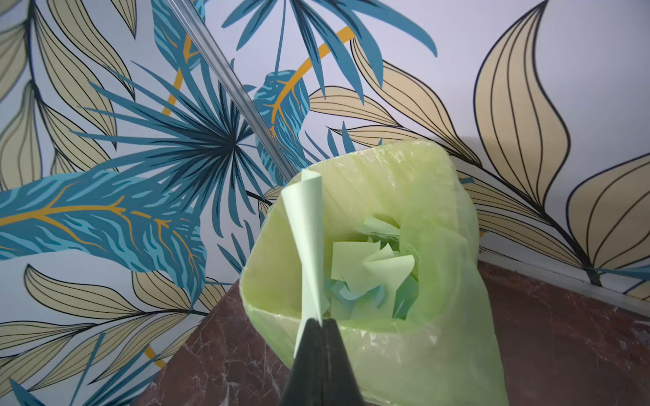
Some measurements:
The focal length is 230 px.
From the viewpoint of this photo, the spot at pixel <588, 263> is 315 millimetres away.
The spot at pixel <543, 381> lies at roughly 278 millimetres from the camera.
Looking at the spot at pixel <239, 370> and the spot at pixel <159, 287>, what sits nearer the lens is the spot at pixel <239, 370>.
